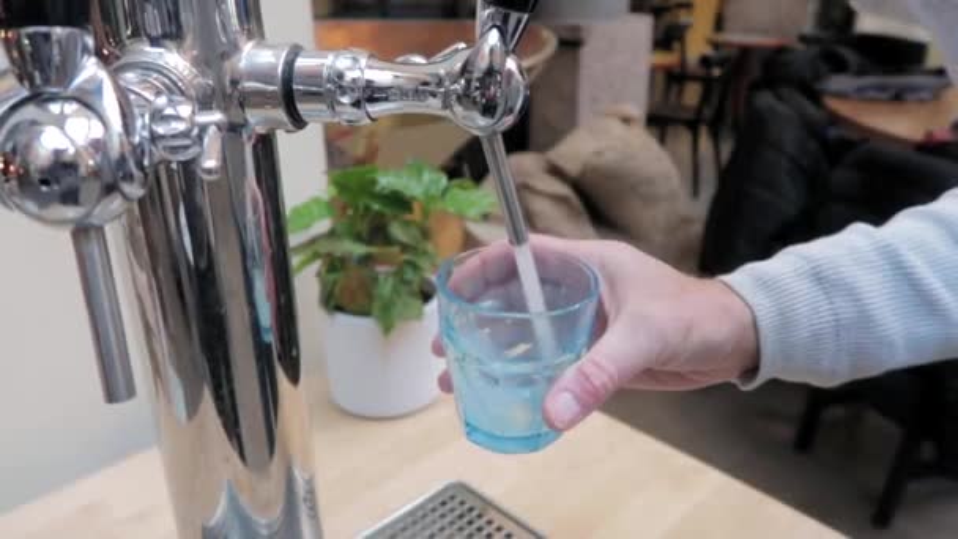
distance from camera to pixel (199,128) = 0.78 meters
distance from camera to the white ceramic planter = 1.32 meters
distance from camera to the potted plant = 1.32 meters
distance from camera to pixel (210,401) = 0.90 meters
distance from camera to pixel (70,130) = 0.72 meters
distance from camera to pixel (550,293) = 1.01 meters
